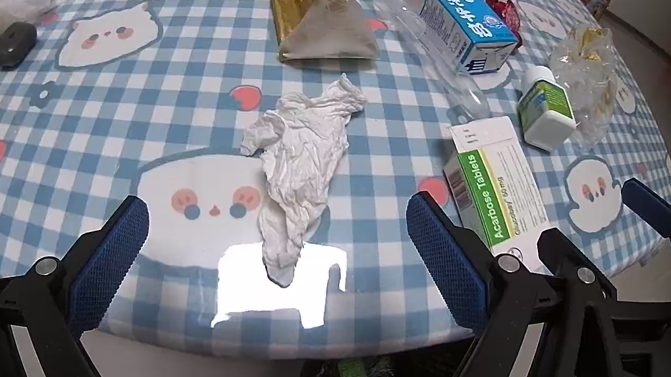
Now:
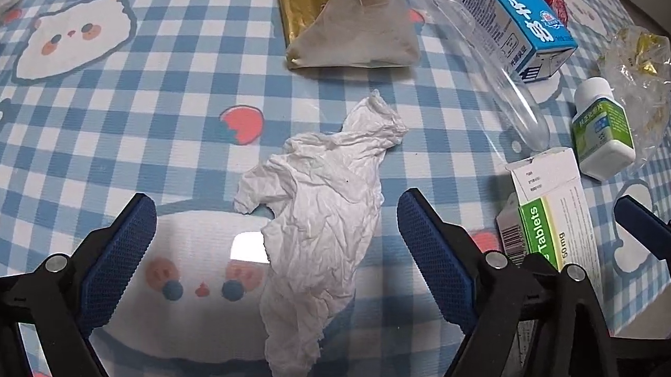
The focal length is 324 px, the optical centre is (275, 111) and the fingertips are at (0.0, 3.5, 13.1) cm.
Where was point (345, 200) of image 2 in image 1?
[319, 137]
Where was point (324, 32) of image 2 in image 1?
[305, 31]
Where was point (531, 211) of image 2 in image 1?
[468, 157]
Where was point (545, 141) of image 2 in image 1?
[487, 114]
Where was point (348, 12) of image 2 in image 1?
[320, 16]
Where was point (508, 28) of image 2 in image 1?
[453, 29]
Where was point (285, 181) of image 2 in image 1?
[277, 127]
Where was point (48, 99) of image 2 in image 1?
[91, 81]
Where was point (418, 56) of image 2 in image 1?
[377, 51]
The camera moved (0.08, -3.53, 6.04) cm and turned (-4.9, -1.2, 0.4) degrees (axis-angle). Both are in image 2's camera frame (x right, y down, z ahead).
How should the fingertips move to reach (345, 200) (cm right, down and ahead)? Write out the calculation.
Match in image 1: (319, 137)
Lens distortion: small
With the camera's turn undone = (319, 137) rotated by (4.9, 1.2, -0.4) degrees = (326, 109)
Parallax in y = 109 − 200 = -91 px
Pixels from centre = 109 − 111 = -2 px
Depth = (focal length × move down − pixels from centre × move ahead) ÷ parallax = (324 × (-3.53) − (-2) × 6.04) ÷ (-91) = (-1143.72 − (-12.08)) ÷ (-91) = -1131.64 ÷ (-91) = 12.4 cm
Right of the camera ≈ 2.8 cm
Down from the camera ≈ 3.6 cm
Offset = (right, down, depth) − fingertips = (2.8, 3.6, 12.4) − (0.0, 3.5, 13.1) = (2.8, 0.1, -0.7) cm
Would closing now pinch that exact spot? maybe
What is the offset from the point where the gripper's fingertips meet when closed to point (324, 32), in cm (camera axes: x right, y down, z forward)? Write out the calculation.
Match in image 1: (305, 31)
Lens distortion: small
With the camera's turn undone = (305, 31) rotated by (4.9, 1.2, -0.4) degrees = (312, 0)
Parallax in y = 0 − 32 = -32 px
Pixels from centre = 0 − 111 = -111 px
Depth = (focal length × move down − pixels from centre × move ahead) ÷ parallax = (324 × (-3.53) − (-111) × 6.04) ÷ (-32) = (-1143.72 − (-670.44)) ÷ (-32) = -473.28 ÷ (-32) = 14.8 cm
Right of the camera = (x − centre x) × depth ÷ focal length = (324 − 275) × 14.8 ÷ 324 = 2.2 cm
Down from the camera = (y − centre y) × depth ÷ focal length = (32 − 111) × 14.8 ÷ 324 = -3.6 cm
Offset = (right, down, depth) − fingertips = (2.2, -3.6, 14.8) − (0.0, 3.5, 13.1) = (2.2, -7.1, 1.7) cm
Would closing now pinch that exact spot? no
